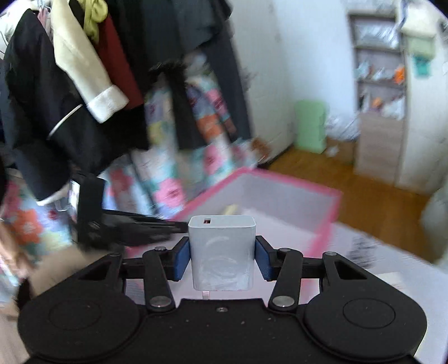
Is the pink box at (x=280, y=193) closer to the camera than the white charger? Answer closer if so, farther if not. Farther
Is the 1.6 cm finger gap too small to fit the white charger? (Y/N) Y
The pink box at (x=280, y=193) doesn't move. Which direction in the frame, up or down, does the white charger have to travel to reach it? Up
